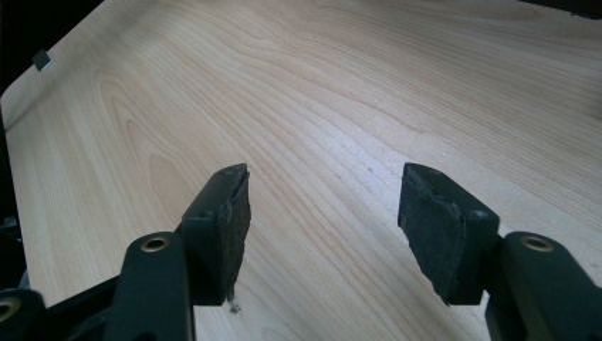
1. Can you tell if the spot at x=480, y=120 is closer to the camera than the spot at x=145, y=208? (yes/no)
Yes
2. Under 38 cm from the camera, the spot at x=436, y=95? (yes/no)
Yes
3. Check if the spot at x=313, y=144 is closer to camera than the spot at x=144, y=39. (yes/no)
Yes
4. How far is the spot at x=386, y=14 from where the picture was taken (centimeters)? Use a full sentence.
The distance between the camera and the spot at x=386, y=14 comes out to 21.4 cm.
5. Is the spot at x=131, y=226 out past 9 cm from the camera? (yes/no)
Yes
